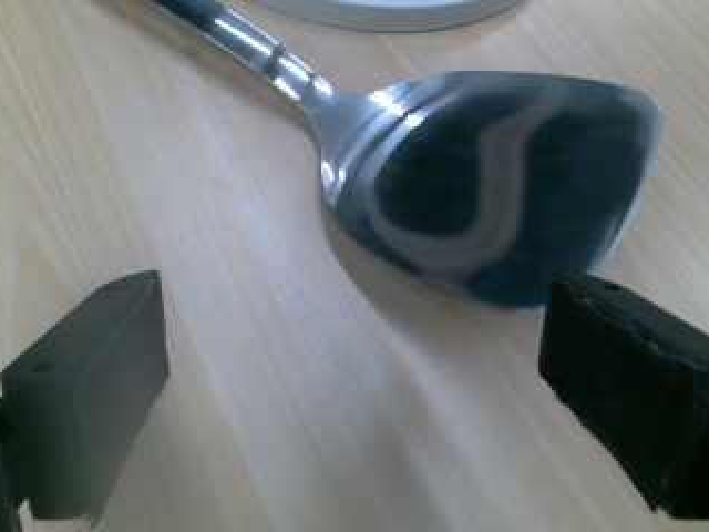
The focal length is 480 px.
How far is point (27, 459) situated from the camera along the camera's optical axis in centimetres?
6.2

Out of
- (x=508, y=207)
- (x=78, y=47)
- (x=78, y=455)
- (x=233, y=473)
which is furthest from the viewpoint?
(x=78, y=47)

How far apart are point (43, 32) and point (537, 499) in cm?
24.1

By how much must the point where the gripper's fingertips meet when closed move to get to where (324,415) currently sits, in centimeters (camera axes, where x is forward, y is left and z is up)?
(2.9, 0.8, -3.8)

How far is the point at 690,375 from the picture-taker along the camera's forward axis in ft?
0.226

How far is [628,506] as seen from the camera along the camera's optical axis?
5.80 inches

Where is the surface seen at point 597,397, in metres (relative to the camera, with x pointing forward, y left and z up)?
(0.087, -0.042, -0.023)

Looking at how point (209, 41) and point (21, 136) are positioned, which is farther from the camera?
point (209, 41)

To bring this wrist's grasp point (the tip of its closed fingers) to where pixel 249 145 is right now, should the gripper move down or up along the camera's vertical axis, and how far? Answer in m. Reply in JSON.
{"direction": "up", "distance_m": 0.051}

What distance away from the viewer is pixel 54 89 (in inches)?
6.68

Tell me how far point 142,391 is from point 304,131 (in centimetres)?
12.3

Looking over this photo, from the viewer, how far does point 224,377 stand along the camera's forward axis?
141 millimetres

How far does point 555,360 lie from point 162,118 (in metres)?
0.152

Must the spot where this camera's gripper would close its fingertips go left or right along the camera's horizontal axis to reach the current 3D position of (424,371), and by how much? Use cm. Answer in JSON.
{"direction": "right", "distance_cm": 2.3}

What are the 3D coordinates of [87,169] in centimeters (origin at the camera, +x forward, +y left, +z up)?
(16.0, 9.3, 3.4)

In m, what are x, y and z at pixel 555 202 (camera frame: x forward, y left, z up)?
(0.159, -0.063, 0.020)

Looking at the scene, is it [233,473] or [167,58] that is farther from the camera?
[167,58]

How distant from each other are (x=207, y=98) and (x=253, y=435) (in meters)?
0.123

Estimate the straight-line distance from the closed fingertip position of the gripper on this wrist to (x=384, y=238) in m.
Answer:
0.050

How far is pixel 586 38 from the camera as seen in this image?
224mm

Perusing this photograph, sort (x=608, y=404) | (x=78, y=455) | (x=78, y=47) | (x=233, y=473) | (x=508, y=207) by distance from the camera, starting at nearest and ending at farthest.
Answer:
(x=78, y=455) < (x=608, y=404) < (x=233, y=473) < (x=508, y=207) < (x=78, y=47)

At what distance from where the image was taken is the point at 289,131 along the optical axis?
0.179 m

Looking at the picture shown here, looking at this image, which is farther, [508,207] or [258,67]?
[258,67]

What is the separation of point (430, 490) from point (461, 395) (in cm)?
2.9

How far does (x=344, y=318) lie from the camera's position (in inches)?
6.09

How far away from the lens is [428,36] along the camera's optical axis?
0.687ft

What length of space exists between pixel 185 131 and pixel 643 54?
0.203 meters
